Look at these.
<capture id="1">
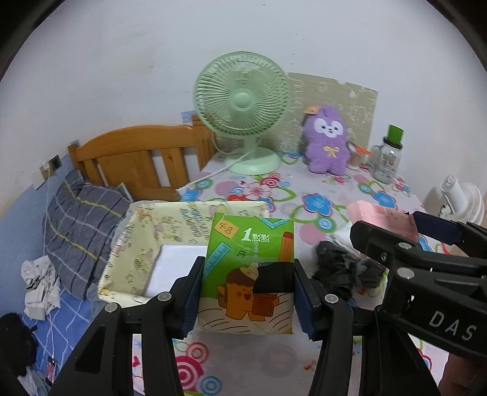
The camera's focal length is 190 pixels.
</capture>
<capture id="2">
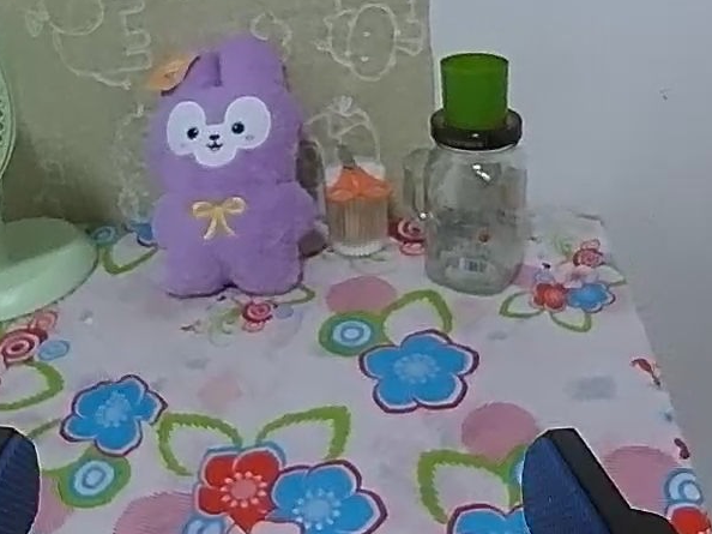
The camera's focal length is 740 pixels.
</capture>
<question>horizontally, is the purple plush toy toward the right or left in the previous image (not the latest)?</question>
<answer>Right.</answer>
